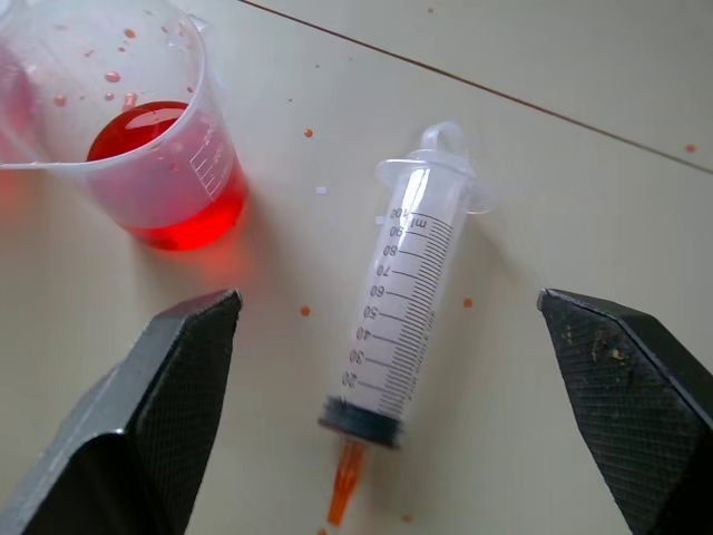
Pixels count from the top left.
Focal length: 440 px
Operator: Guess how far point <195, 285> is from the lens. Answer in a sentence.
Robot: Its depth is about 21.9 cm.
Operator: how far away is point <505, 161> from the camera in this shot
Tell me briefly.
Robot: 24.4 cm.
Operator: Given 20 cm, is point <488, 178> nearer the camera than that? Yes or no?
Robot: no
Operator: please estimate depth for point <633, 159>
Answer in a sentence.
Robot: It's about 25.0 cm away.
